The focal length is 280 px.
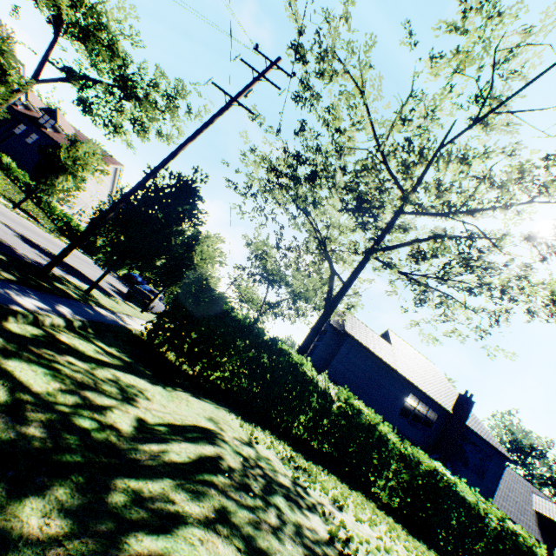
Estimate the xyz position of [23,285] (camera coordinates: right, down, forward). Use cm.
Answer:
(-599, 17, 653)

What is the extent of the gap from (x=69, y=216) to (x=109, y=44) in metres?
17.9

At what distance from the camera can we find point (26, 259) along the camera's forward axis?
9.55 meters

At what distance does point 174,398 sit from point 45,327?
10.1 feet

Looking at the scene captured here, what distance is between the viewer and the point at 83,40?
23.0 m

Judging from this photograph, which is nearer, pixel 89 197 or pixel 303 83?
pixel 303 83

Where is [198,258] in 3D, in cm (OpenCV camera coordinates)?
(-488, -120, 1708)

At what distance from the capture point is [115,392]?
4.92m

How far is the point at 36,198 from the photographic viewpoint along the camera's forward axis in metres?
30.4

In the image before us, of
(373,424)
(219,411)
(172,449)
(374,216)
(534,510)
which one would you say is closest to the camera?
(172,449)

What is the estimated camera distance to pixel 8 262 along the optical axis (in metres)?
7.27

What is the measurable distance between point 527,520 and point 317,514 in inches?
1114

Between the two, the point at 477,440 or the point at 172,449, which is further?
the point at 477,440

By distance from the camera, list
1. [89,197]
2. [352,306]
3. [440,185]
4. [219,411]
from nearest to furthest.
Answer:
[219,411] → [440,185] → [352,306] → [89,197]

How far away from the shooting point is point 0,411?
2771mm

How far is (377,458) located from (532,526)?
71.2 feet

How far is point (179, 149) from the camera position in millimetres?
9836

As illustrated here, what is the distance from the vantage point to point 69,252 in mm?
8500

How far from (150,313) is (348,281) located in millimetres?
15870

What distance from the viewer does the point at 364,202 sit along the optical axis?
43.2 ft

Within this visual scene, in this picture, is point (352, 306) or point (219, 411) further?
point (352, 306)

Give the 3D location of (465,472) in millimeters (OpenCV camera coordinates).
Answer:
(13753, 14263, 20422)

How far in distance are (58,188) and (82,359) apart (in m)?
18.1
